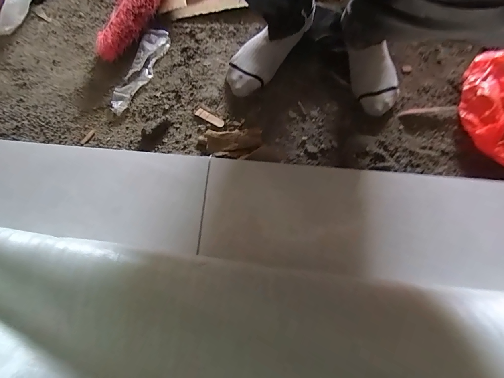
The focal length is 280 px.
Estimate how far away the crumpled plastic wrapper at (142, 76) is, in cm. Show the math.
Endpoints: (163, 29), (113, 113)
Physical span ≈ 22.9 cm
Span in pixels = √((163 - 113)² + (113 - 29)²) = 98 px
Depth = focal length · physical span / span in pixels = 280 · 22.9 / 98 = 65.4 cm
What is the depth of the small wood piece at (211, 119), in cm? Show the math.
Endpoints: (195, 110), (223, 126)
Physical span ≈ 7.0 cm
Span in pixels = √((223 - 195)² + (126 - 110)²) = 32 px
Depth = focal length · physical span / span in pixels = 280 · 7.0 / 32 = 61.2 cm
